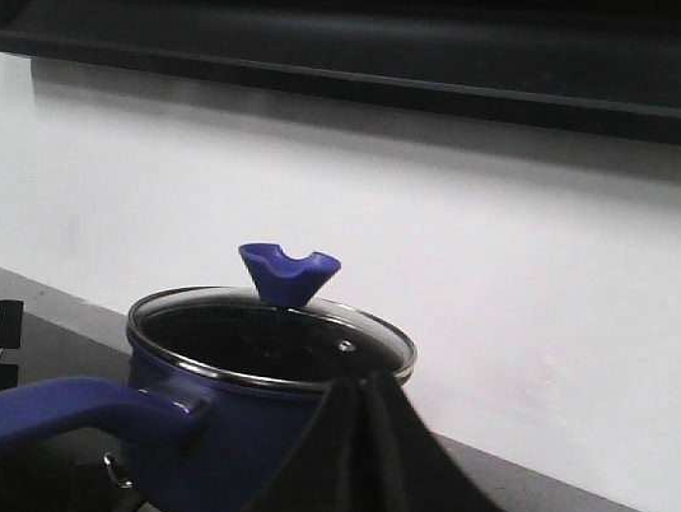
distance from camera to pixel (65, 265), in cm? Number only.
88.5
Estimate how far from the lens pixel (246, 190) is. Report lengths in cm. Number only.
72.5
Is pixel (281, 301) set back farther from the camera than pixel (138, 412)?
yep
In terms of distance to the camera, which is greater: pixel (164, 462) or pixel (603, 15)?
pixel (603, 15)
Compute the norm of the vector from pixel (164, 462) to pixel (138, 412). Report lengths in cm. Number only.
6.3
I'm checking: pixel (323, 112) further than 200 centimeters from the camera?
nope
